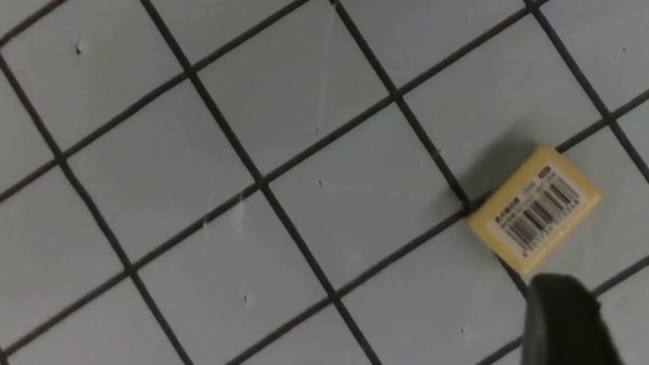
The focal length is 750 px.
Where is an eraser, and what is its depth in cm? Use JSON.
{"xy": [547, 198], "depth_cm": 27.3}
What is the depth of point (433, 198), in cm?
28.3
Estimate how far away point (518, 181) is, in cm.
27.5
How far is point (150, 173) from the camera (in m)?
0.293
